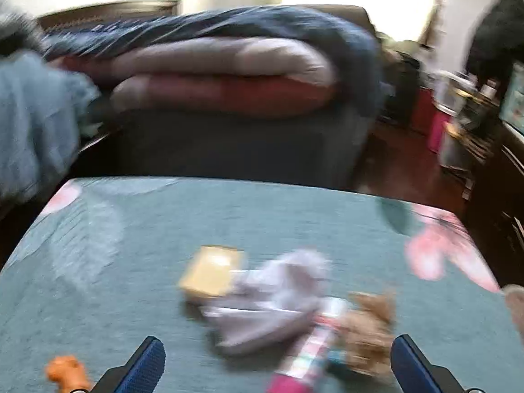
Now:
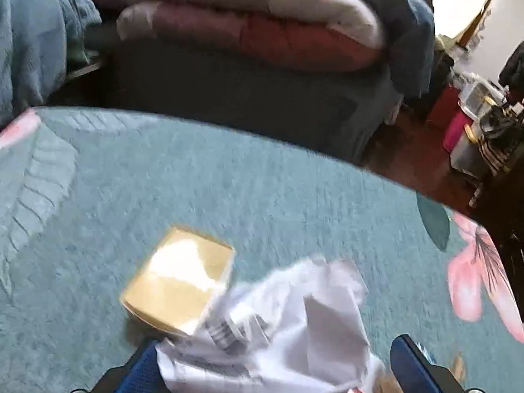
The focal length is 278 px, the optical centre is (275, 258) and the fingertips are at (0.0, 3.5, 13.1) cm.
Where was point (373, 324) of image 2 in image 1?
[344, 287]
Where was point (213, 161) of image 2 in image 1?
[222, 203]
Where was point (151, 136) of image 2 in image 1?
[174, 192]
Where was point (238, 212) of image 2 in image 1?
[245, 232]
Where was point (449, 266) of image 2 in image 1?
[410, 244]
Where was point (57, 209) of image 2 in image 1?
[117, 248]
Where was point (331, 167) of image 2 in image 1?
[306, 192]
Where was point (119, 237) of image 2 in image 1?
[169, 258]
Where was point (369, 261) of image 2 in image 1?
[341, 249]
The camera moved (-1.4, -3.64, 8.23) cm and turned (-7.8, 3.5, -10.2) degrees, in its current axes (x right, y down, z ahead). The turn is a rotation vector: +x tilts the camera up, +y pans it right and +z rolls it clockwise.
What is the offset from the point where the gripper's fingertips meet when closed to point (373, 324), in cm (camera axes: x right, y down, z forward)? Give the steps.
In image 1: (344, 287)
Lens distortion: small
Without the rotation = (344, 287) rotated by (7.8, -3.5, 10.2) degrees = (323, 259)
Shift in y = 259 - 324 = -65 px
Pixels from centre = 259 - 258 = 1 px
Depth = (focal length * move down - pixels from centre * move ahead) / shift = (278 * (-3.64) - 1 * 8.23) / (-65) = (-1011.92 - 8.23) / (-65) = -1020.15 / (-65) = 15.7 cm
Right of the camera ≈ 6.0 cm
Down from the camera ≈ 4.0 cm
Offset = (right, down, depth) - fingertips = (6.0, 4.0, 15.7) - (0.0, 3.5, 13.1) = (6.0, 0.5, 2.6) cm
If I closed now, would that point be between the fingertips? no
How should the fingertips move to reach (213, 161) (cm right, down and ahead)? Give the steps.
In image 1: (222, 203)
Lens distortion: too large to triangulate
Depth ≈ 19.5 cm
Right of the camera ≈ -4.6 cm
Down from the camera ≈ -7.2 cm
Offset = (right, down, depth) - fingertips = (-4.6, -7.2, 19.5) - (0.0, 3.5, 13.1) = (-4.6, -10.7, 6.4) cm
If I closed now, would that point be between the fingertips? no
